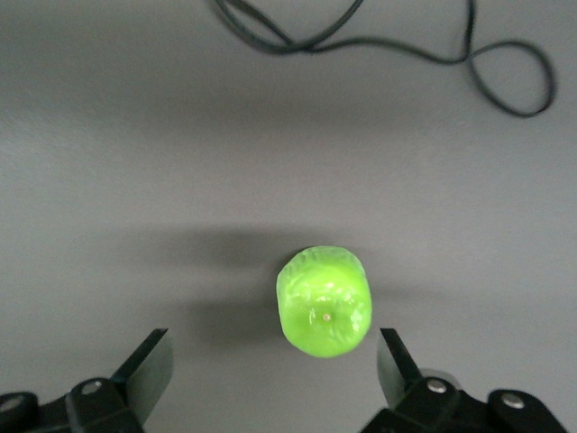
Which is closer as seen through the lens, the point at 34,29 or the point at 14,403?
the point at 14,403

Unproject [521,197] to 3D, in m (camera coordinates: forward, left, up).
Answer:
(0.268, -0.179, 0.016)

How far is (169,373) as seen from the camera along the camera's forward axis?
151mm

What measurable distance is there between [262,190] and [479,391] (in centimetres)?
24.3

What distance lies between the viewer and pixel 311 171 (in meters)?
0.27

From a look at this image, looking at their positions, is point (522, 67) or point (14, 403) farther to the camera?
point (522, 67)

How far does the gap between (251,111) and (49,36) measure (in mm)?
170

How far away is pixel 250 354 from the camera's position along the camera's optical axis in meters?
0.29

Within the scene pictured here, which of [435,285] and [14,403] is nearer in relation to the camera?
[14,403]

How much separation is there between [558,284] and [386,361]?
0.740 feet

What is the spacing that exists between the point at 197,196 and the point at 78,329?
0.16 m

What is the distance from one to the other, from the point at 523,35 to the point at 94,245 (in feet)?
1.22

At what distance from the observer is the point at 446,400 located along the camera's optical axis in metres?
0.10

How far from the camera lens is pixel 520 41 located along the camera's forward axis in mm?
256

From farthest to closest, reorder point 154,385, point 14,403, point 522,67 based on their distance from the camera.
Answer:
point 522,67
point 154,385
point 14,403

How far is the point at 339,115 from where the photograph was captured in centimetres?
26.8

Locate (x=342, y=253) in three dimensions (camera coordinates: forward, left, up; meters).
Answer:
(0.244, -0.036, -0.025)

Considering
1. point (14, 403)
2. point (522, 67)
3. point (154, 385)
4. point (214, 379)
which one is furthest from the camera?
point (214, 379)

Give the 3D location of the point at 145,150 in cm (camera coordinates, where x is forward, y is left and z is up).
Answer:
(27.7, 11.6, 5.4)

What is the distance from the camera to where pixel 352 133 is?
0.881 ft

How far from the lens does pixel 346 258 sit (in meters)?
0.24

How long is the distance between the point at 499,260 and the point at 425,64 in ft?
0.53

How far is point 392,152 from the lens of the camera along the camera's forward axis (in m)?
0.27
